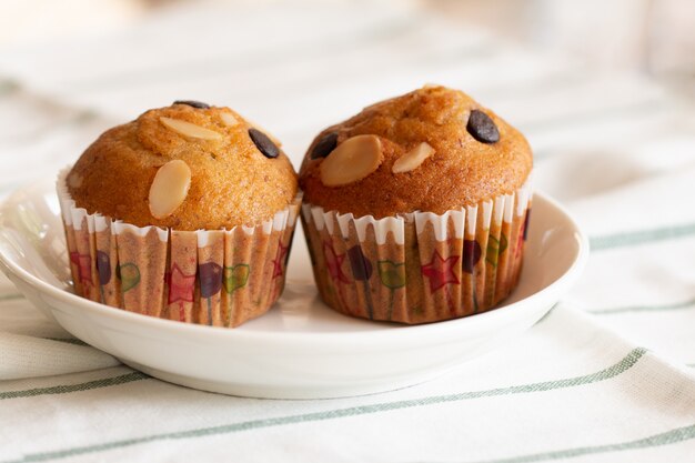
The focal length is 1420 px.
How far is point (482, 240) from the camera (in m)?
0.402
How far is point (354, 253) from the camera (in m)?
0.405
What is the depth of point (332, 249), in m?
0.409
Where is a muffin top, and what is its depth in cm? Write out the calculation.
Location: (183, 170)
Endpoints: (70, 172), (292, 170)
Apparent span = √((292 − 70)² + (172 − 170)²) = 222 px
Actual span ≈ 6.1 cm
Depth = focal length × actual span / apparent span = 1420 × 6.1 / 222 = 39.0 cm
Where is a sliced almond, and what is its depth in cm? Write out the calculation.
Location: (351, 161)
Endpoints: (321, 180), (380, 142)
Apparent span = √((380 − 321)² + (180 − 142)²) = 70 px
Actual span ≈ 2.0 cm
Depth = focal length × actual span / apparent span = 1420 × 2.0 / 70 = 40.6 cm
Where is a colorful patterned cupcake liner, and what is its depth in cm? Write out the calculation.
Location: (179, 264)
Endpoints: (68, 251), (283, 275)
Apparent span = √((283 − 68)² + (275 − 251)²) = 216 px
Actual span ≈ 6.0 cm
Depth = focal length × actual span / apparent span = 1420 × 6.0 / 216 = 39.4 cm
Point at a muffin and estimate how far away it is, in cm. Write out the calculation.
Location: (182, 217)
Endpoints: (62, 212), (293, 219)
Apparent span = √((293 − 62)² + (219 − 212)²) = 231 px
Actual span ≈ 6.3 cm
Depth = focal length × actual span / apparent span = 1420 × 6.3 / 231 = 38.7 cm
